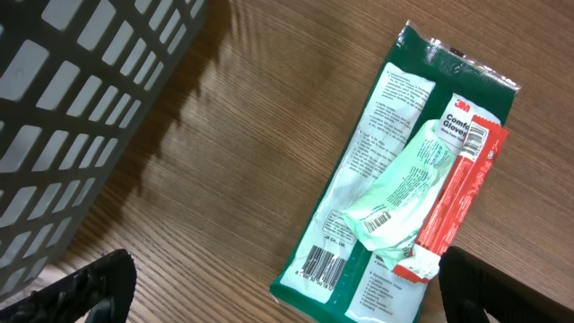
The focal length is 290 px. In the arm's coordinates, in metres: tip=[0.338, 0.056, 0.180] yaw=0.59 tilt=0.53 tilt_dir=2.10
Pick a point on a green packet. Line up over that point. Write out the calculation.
Green packet: pixel (335, 283)
Going straight down, the gripper lands at: (280, 211)
Offset right in the image ≈ 0.052 m
Offset up in the image ≈ -0.065 m
Image right, in the arm's axes = (cos(yaw), sin(yaw)) = (cos(0.59), sin(0.59)) = (0.831, 0.556)
Image up, in the arm's axes = (-sin(yaw), cos(yaw)) = (-0.556, 0.831)
Move = offset right × image right + offset up × image up = 0.052 × (0.831, 0.556) + (-0.065) × (-0.556, 0.831) = (0.079, -0.025) m
New position = tip + move = (0.338, 0.056) + (0.079, -0.025) = (0.417, 0.031) m
Length of the move = √(0.079² + (-0.025)²) = 0.083 m
Lined up before the move (within 0.02 m)? 0.083 ≥ 0.02, so no
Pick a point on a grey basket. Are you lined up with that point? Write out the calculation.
Grey basket: pixel (92, 52)
Going straight down, the gripper lands at: (280, 211)
Offset right in the image ≈ -0.112 m
Offset up in the image ≈ 0.103 m
Image right, in the arm's axes = (cos(yaw), sin(yaw)) = (cos(0.59), sin(0.59)) = (0.831, 0.556)
Image up, in the arm's axes = (-sin(yaw), cos(yaw)) = (-0.556, 0.831)
Move = offset right × image right + offset up × image up = -0.112 × (0.831, 0.556) + 0.103 × (-0.556, 0.831) = (-0.150, 0.023) m
New position = tip + move = (0.338, 0.056) + (-0.150, 0.023) = (0.188, 0.079) m
Length of the move = √((-0.150)² + 0.023²) = 0.152 m
Lined up (within 0.02 m)? 0.152 ≥ 0.02, so no
